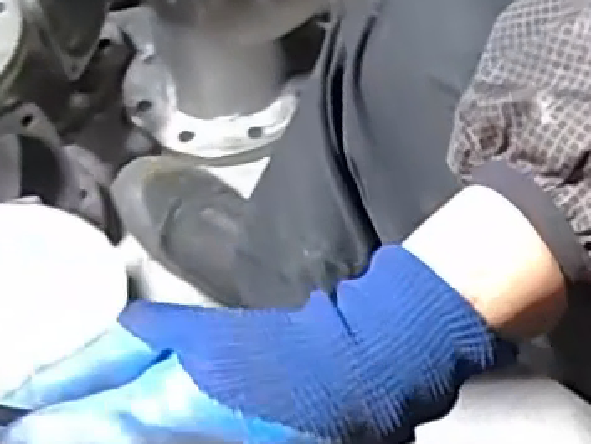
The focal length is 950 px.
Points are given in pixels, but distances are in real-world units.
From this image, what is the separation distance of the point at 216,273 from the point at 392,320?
1.565 ft

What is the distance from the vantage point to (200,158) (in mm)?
945

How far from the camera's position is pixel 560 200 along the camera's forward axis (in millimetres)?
295

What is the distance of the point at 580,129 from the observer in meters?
0.284

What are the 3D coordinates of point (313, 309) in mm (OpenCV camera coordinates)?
(6, 27, 290)

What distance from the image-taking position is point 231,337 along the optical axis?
0.930 feet

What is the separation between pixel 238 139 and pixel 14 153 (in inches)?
8.35

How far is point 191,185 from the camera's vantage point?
2.540 ft

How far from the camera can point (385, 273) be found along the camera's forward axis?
0.300 m

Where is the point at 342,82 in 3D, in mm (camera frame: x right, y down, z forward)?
(21, -60, 414)

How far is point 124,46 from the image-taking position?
1.085m

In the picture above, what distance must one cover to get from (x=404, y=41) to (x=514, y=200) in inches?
4.30

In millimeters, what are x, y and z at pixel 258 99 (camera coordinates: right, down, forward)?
(-36, -123, 960)

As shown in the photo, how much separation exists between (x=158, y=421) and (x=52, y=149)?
21.03 inches

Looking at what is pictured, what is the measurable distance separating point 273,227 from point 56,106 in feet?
1.570

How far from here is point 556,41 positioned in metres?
0.311

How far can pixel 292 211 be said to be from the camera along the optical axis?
0.537 m
